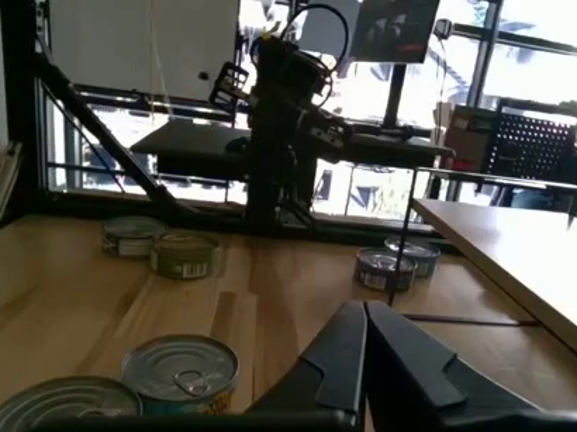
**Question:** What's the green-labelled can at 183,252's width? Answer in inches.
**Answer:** Approx. 3.1 inches.

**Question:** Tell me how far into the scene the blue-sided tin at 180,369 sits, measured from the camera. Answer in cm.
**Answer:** Approx. 33.9 centimeters.

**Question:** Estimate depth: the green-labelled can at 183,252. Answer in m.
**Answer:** Approx. 0.553 meters.

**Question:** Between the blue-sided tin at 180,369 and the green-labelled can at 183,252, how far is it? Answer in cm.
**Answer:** Approx. 23.8 centimeters.

